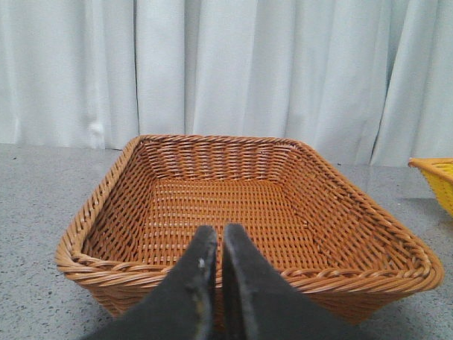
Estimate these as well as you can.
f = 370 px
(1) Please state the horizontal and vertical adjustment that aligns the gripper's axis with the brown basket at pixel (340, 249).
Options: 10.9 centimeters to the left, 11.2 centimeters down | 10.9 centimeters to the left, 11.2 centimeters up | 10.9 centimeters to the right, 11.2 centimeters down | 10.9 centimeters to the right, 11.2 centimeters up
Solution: 10.9 centimeters to the right, 11.2 centimeters down
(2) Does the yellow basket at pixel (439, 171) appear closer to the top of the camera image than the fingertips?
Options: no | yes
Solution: yes
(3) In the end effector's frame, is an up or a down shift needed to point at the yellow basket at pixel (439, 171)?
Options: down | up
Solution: down
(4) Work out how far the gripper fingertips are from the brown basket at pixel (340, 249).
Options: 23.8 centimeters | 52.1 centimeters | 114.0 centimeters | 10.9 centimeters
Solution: 23.8 centimeters
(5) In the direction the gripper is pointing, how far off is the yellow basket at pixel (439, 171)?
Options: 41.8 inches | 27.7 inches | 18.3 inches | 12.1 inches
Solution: 12.1 inches
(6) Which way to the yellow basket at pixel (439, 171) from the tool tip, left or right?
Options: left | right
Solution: right
